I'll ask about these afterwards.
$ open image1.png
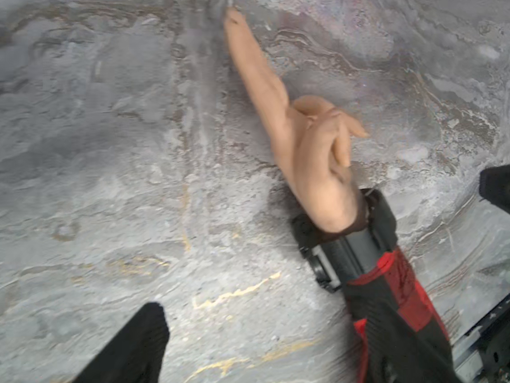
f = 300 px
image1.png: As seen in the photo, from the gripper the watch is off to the right.
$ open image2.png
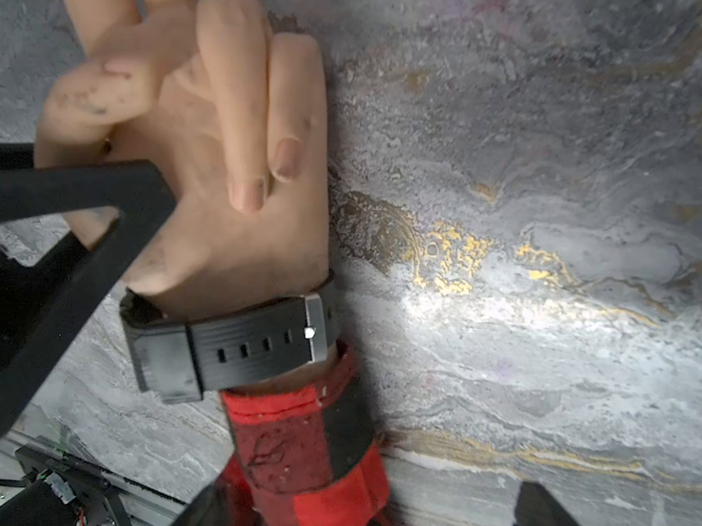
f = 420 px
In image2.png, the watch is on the left.
